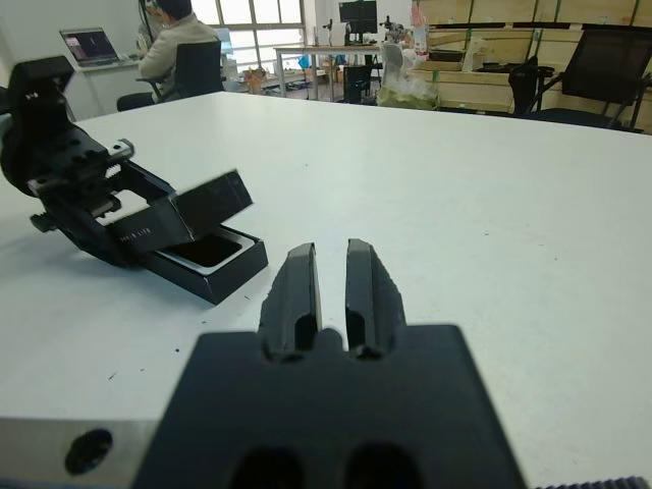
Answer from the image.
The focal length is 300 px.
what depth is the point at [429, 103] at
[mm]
Approx. 2256mm
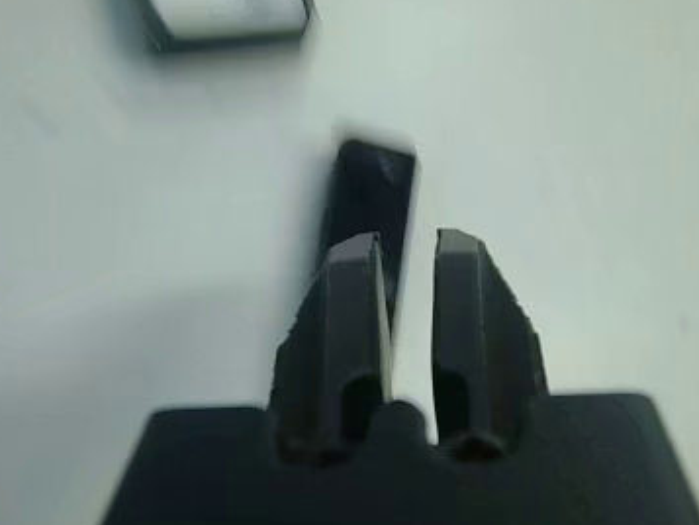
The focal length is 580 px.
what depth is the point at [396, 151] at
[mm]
Approx. 180mm
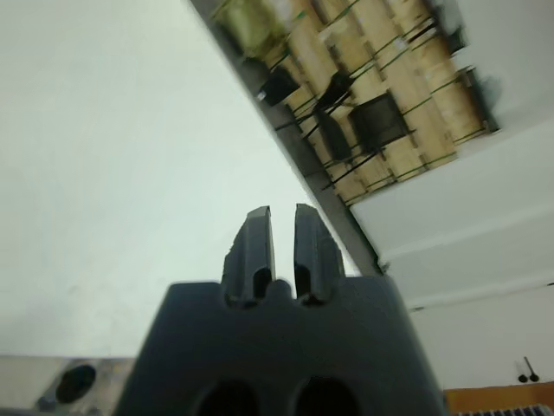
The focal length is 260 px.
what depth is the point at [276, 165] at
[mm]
Approx. 475mm
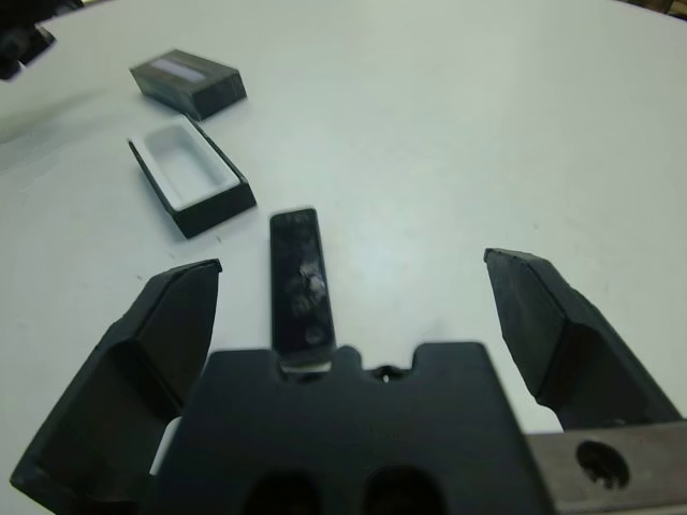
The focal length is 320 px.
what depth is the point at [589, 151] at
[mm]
Approx. 220mm
